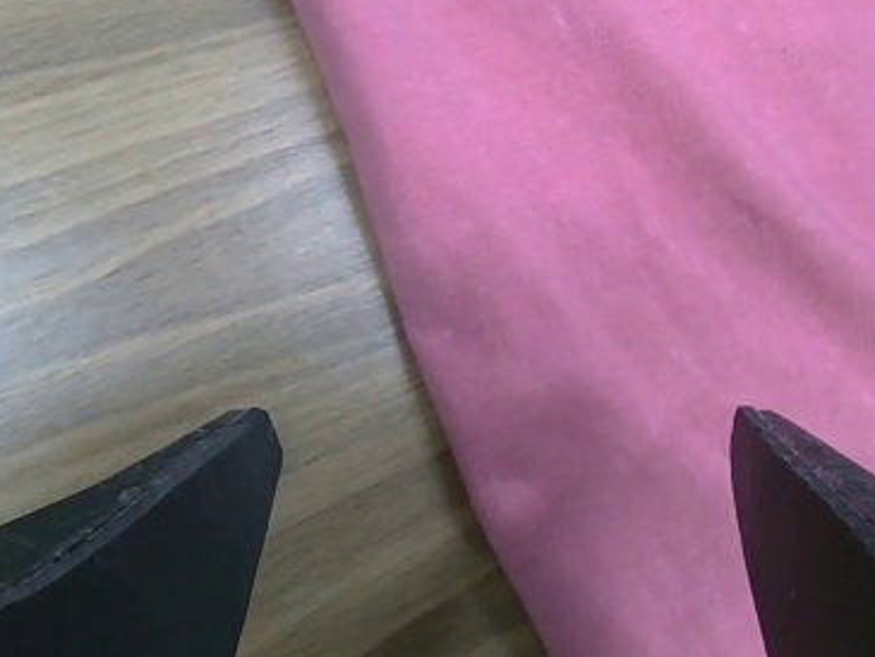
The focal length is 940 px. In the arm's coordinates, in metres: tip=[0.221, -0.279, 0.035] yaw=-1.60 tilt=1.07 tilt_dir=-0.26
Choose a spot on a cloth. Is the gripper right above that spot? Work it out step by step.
Cloth: pixel (775, 73)
Going straight down, the gripper lands at: (467, 432)
Offset right in the picture ≈ 0.066 m
Offset up in the picture ≈ 0.075 m
Picture right, in the arm's axes = (cos(yaw), sin(yaw)) = (cos(-1.60), sin(-1.60)) = (-0.029, -1.000)
Picture up, in the arm's axes = (-sin(yaw), cos(yaw)) = (1.000, -0.029)
Move = offset right × picture right + offset up × picture up = 0.066 × (-0.029, -1.000) + 0.075 × (1.000, -0.029) = (0.073, -0.068) m
Target = tip + move = (0.221, -0.279) + (0.073, -0.068) = (0.294, -0.347) m
Length of the move = √(0.073² + (-0.068)²) = 0.100 m
Lined up (within 0.02 m)? 0.100 ≥ 0.02, so no
